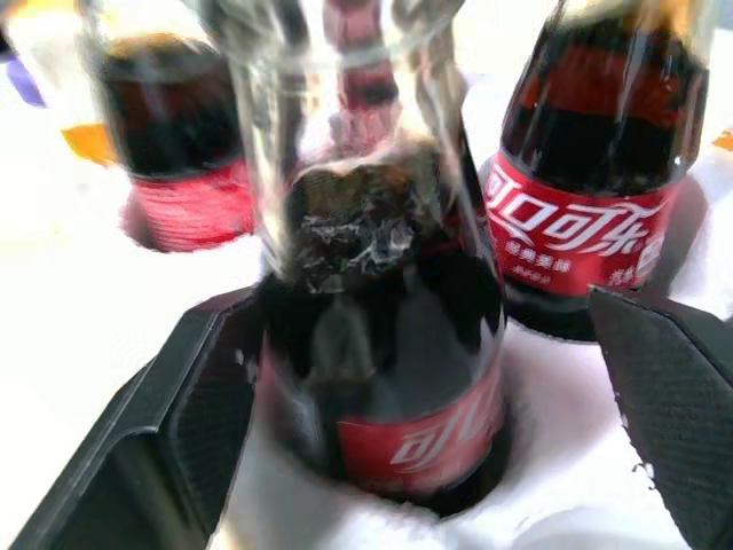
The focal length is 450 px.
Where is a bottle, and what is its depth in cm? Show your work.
Location: (604, 119)
Edges: (503, 131), (679, 180)
Size in pixels = √((679 − 503)² + (180 − 131)²) = 183 px
Real size ≈ 4.9 cm
Distance from the camera = focal length × real size ÷ size in pixels = 450 × 4.9 ÷ 183 = 12.0 cm
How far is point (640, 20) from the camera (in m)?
0.10
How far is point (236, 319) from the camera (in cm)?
7.9
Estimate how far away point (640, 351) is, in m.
0.08
